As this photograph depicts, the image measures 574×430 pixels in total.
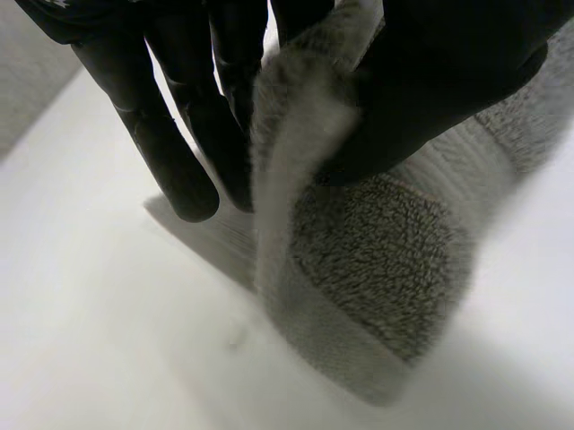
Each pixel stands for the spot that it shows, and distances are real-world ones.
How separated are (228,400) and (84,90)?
20.53 inches

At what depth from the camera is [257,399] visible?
0.709 ft

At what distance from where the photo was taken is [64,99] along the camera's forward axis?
0.564 metres

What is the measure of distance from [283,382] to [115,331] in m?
0.155

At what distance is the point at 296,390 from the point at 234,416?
0.145 ft

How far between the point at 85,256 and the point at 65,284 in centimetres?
3.1

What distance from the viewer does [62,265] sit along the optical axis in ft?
1.148

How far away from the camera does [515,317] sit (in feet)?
0.602

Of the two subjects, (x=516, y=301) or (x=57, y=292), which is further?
(x=57, y=292)

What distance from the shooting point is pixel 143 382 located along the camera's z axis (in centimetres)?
25.4

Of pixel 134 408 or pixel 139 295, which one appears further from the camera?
pixel 139 295

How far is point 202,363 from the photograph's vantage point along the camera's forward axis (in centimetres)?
24.1

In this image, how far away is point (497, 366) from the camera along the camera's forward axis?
176 mm

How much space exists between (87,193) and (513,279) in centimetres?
40.3

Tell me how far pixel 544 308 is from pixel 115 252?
1.070 ft

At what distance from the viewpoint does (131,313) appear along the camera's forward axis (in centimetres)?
28.5

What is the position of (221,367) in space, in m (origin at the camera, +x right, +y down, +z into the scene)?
(-0.045, 0.100, 0.235)

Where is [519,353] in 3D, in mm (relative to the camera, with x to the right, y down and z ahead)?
(117, 68, 176)

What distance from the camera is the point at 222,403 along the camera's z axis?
0.224 m

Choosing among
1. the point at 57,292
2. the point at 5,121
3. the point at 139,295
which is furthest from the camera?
the point at 5,121

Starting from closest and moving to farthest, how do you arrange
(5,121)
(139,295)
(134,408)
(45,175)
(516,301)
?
1. (516,301)
2. (134,408)
3. (139,295)
4. (45,175)
5. (5,121)

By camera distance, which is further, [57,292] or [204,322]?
[57,292]

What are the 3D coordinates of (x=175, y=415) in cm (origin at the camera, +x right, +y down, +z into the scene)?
(-7.5, 13.2, 23.4)
